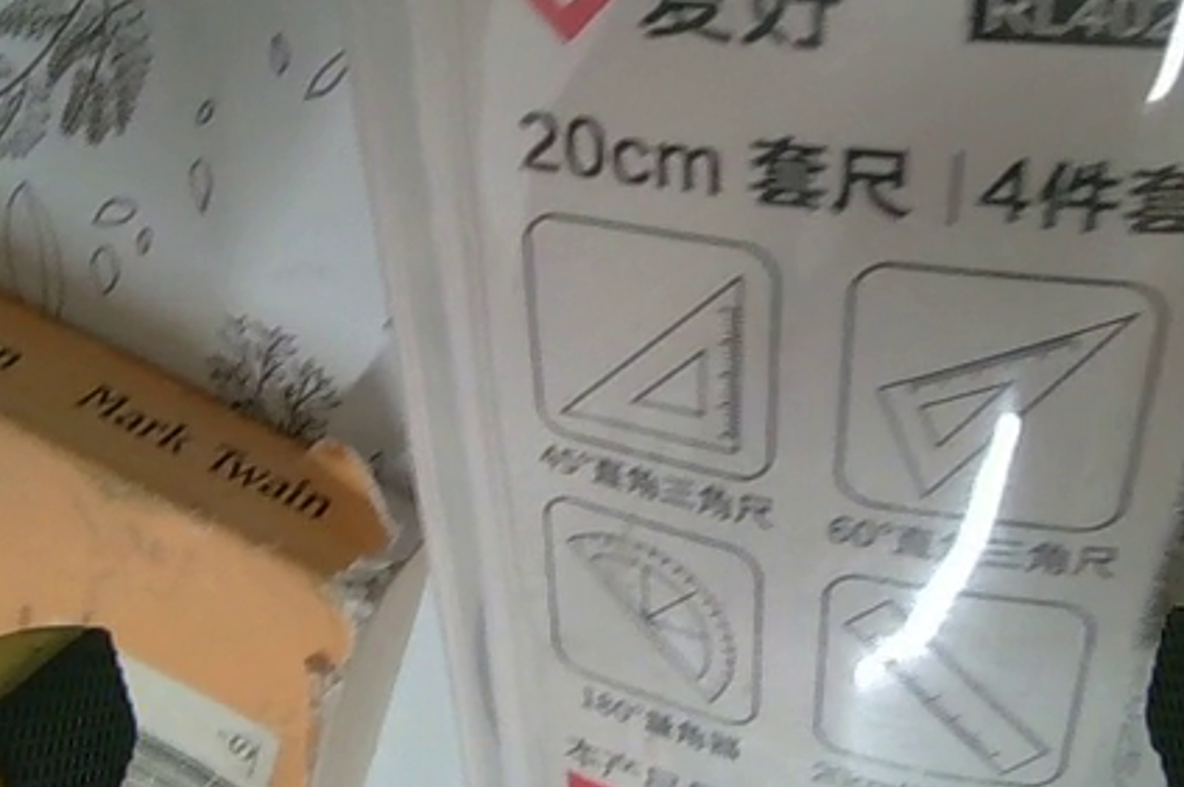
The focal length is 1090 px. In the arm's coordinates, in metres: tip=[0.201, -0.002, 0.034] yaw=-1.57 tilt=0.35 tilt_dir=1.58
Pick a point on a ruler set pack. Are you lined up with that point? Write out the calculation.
Ruler set pack: pixel (841, 288)
Going straight down, the gripper lands at: (705, 523)
Offset right in the image ≈ 0.012 m
Offset up in the image ≈ 0.028 m
Image right, in the arm's axes = (cos(yaw), sin(yaw)) = (cos(-1.57), sin(-1.57)) = (0.001, -1.000)
Image up, in the arm's axes = (-sin(yaw), cos(yaw)) = (1.000, 0.001)
Move = offset right * image right + offset up * image up = 0.012 * (0.001, -1.000) + 0.028 * (1.000, 0.001) = (0.028, -0.012) m
New position = tip + move = (0.201, -0.002) + (0.028, -0.012) = (0.229, -0.014) m
Length of the move = sqrt(0.028^2 + (-0.012)^2) = 0.030 m
Lined up (within 0.02 m)? 0.030 >= 0.02, so no
